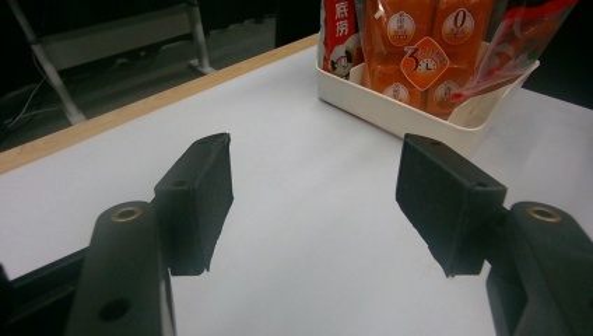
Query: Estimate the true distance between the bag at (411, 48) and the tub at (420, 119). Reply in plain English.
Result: It's about 91 mm.
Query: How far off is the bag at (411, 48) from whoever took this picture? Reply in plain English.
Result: 357 mm, roughly.
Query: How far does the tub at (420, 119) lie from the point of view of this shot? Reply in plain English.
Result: Around 334 mm.
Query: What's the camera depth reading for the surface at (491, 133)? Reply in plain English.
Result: Maybe 393 mm.
